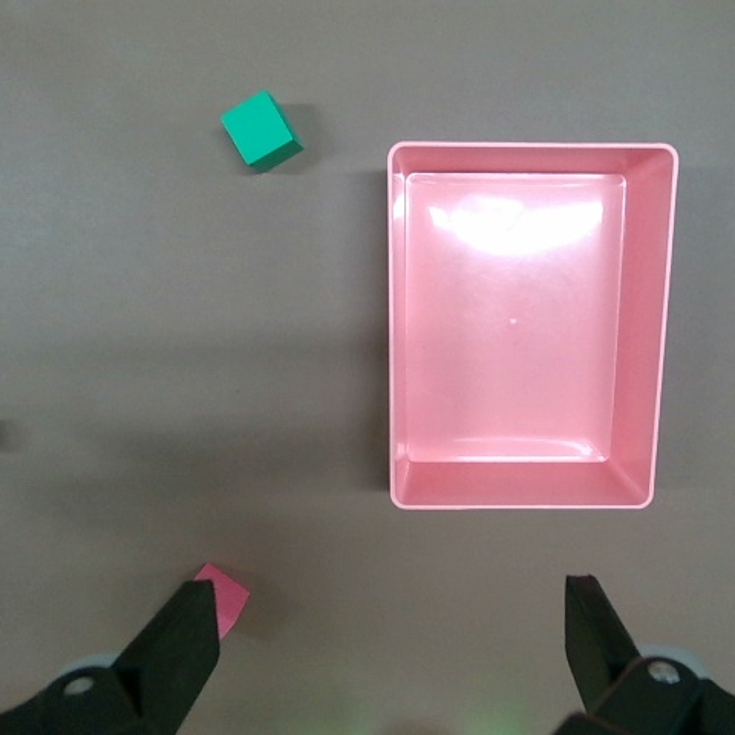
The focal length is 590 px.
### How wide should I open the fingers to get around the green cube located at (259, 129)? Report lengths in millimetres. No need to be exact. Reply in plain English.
About 51 mm across.

